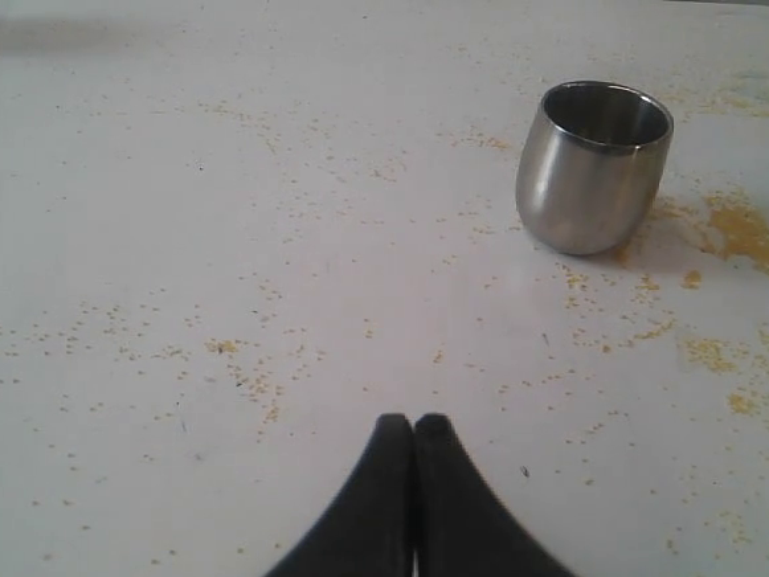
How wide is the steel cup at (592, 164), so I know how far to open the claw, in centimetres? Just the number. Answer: 7.0
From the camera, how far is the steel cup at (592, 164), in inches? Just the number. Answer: 12.3
